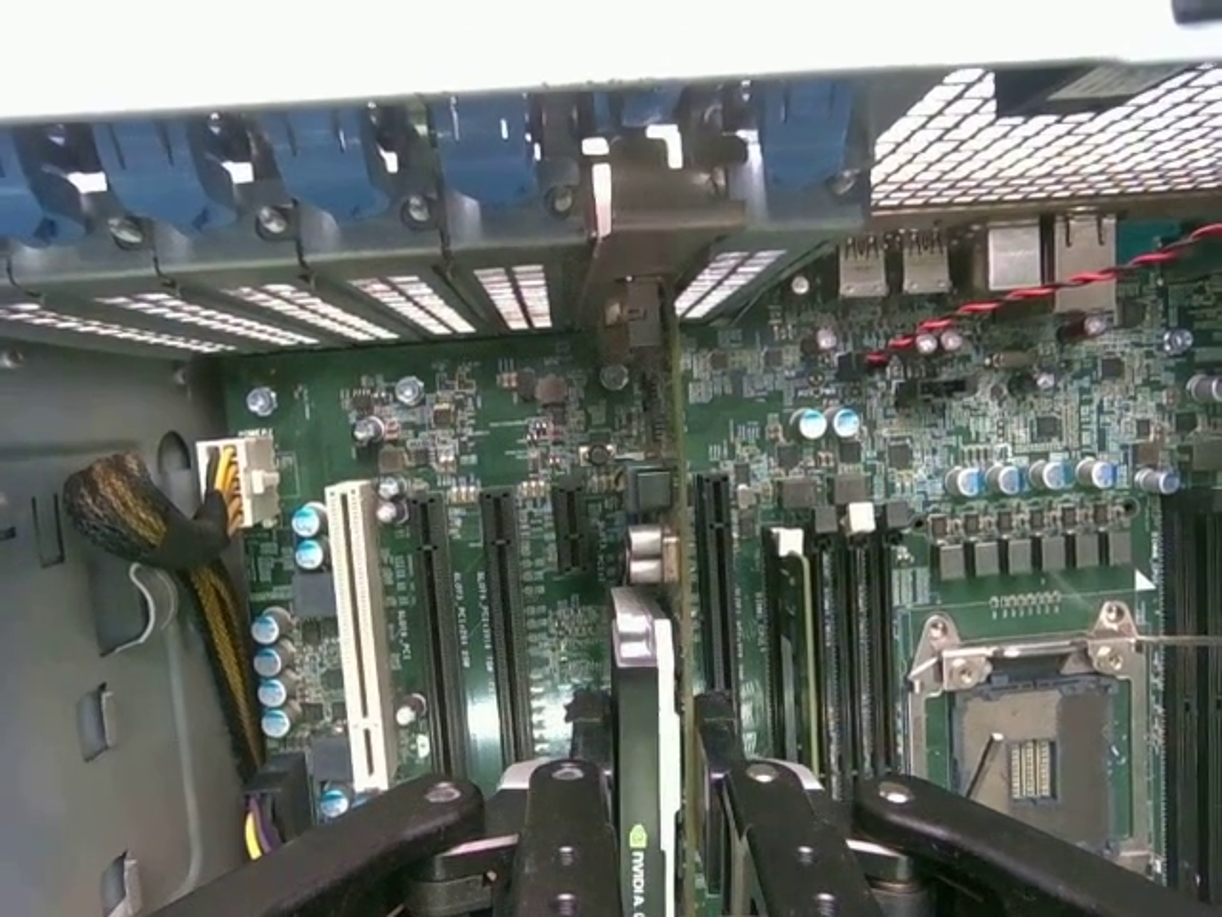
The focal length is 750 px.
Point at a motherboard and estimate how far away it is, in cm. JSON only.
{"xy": [923, 545], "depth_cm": 22.6}
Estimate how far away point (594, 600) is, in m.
0.22
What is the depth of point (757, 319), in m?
0.22
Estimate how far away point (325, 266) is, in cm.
11.2
